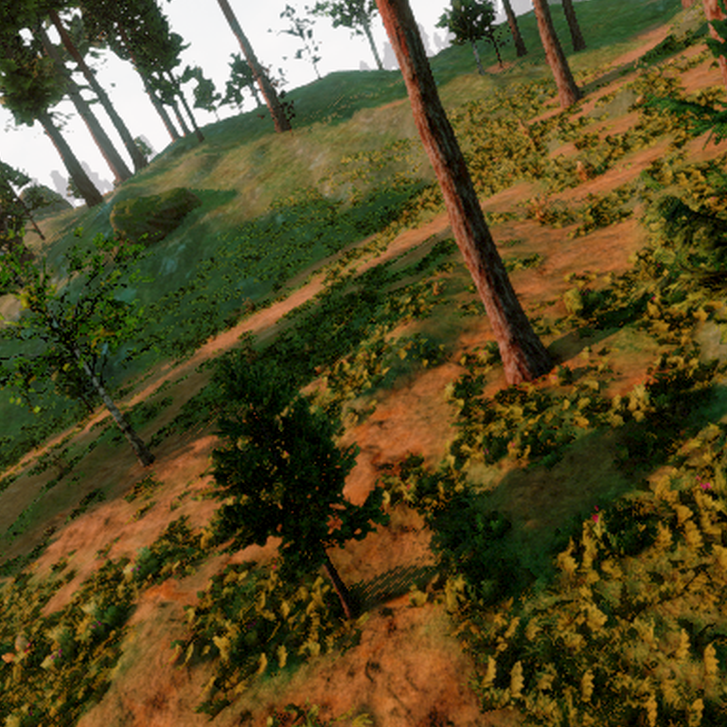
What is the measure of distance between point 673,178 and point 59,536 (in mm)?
19164

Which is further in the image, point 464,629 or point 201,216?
point 201,216

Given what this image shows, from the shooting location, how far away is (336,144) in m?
39.7

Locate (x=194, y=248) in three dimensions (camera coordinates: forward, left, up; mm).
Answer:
(39139, 10715, 7532)

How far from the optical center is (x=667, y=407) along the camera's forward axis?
762 centimetres

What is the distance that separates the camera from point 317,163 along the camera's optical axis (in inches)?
1552

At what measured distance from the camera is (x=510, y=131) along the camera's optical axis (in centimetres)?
2960

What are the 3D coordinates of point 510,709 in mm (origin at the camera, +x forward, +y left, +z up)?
(6034, -1401, -3176)

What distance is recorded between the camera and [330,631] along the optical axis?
27.2ft

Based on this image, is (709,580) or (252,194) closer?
(709,580)

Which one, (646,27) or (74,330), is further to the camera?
(646,27)

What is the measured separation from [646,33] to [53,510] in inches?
1588

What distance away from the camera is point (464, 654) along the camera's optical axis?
6649mm

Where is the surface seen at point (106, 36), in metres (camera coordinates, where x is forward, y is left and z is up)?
(61.80, 26.69, 34.30)

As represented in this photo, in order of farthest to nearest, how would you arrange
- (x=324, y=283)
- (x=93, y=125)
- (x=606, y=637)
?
(x=93, y=125)
(x=324, y=283)
(x=606, y=637)

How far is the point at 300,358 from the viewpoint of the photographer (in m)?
19.7

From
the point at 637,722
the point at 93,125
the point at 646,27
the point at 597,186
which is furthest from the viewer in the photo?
the point at 93,125

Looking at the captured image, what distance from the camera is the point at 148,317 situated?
36.4 meters

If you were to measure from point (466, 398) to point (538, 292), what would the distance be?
406 cm

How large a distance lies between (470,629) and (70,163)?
62.4 meters

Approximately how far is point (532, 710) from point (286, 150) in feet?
143

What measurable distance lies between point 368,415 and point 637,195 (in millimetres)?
9667

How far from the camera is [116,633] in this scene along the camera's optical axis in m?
10.4
